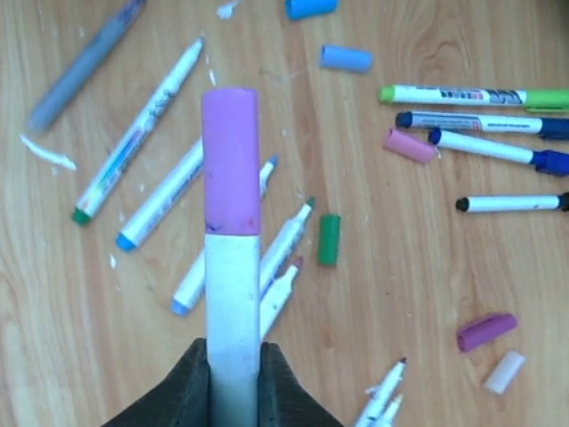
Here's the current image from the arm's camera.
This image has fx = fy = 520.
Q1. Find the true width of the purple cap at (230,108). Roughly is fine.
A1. 12 mm

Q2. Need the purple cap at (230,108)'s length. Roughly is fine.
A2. 30 mm

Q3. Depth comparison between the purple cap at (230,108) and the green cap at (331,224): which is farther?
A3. the green cap

